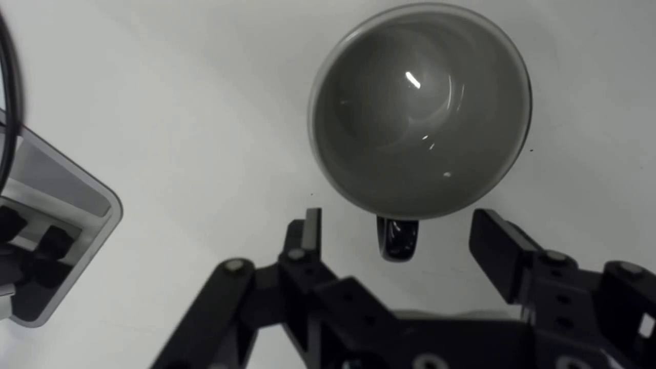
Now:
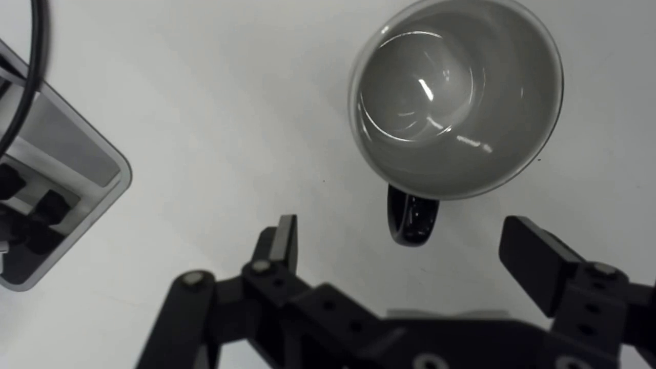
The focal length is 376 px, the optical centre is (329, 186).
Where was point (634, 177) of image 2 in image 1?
[641, 159]
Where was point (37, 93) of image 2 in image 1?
[19, 138]
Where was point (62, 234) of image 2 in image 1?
[69, 266]
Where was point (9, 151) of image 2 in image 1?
[5, 194]
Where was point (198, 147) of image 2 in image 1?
[183, 173]
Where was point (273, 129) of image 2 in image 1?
[255, 147]
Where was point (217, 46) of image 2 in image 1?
[188, 70]
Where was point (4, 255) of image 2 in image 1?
[12, 297]
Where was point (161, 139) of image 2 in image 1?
[146, 168]
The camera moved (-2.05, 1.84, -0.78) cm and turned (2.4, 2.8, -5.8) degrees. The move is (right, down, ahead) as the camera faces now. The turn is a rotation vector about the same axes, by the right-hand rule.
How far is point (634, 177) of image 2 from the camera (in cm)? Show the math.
Match in image 1: (641, 159)
Lens distortion: small
Corrected for the turn = (641, 159) rotated by (-2.4, -2.8, 5.8) degrees = (611, 205)
Parallax in y = 205 - 177 = 28 px
Pixels from centre = 205 - 186 = 19 px
Depth = (focal length * move down - pixels from centre * move ahead) / parallax = (376 * 1.84 - 19 * (-0.78)) / 28 = (691.84 - (-14.82)) / 28 = 706.66 / 28 = 25.2 cm
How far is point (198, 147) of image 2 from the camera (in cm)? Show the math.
Match in image 1: (183, 173)
Lens distortion: small
Corrected for the turn = (183, 173) rotated by (-2.4, -2.8, 5.8) degrees = (163, 173)
Parallax in x = 163 - 198 = -35 px
Pixels from centre = 163 - 329 = -166 px
Depth = (focal length * move right - pixels from centre * move ahead) / parallax = (376 * (-2.05) - (-166) * (-0.78)) / (-35) = (-770.8 - 129.48) / (-35) = -900.28 / (-35) = 25.7 cm
